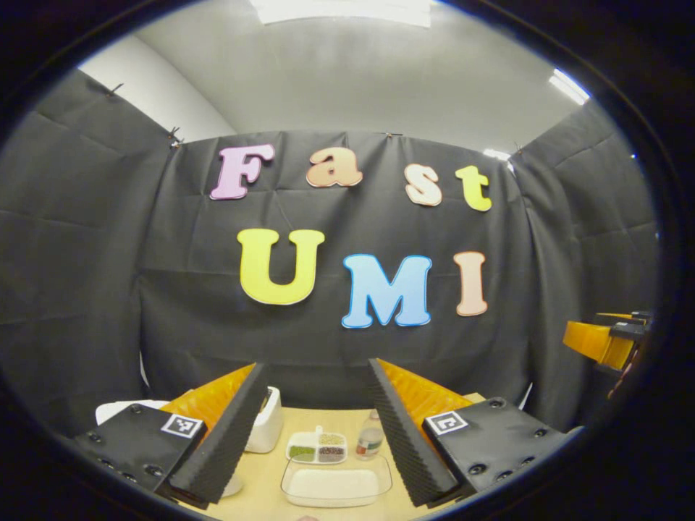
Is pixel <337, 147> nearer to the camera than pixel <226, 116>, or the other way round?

Pixel <337, 147>.

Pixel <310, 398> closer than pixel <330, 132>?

Yes.

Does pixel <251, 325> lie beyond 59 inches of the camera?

No.

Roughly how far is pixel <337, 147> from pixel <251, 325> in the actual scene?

About 39.1 inches.

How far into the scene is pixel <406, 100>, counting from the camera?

About 70.3 inches.

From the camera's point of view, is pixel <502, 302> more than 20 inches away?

Yes.

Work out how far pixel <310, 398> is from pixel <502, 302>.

About 40.1 inches.

